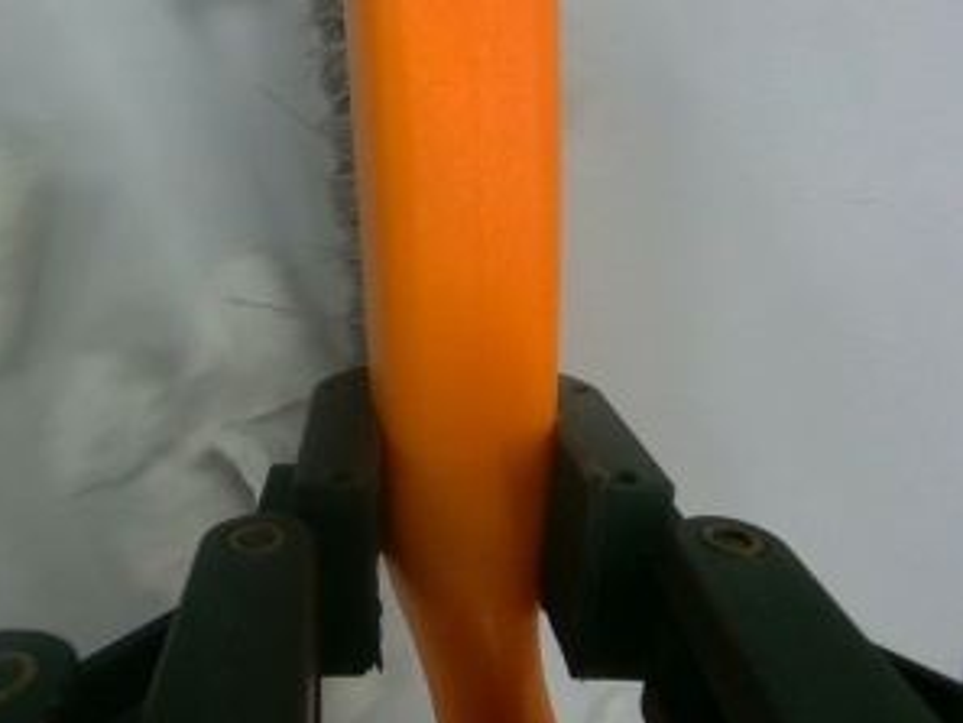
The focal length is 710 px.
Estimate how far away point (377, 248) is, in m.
0.085
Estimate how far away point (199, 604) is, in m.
0.062
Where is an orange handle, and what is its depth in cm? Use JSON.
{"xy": [452, 59], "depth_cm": 7.7}
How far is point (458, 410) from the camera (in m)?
0.085
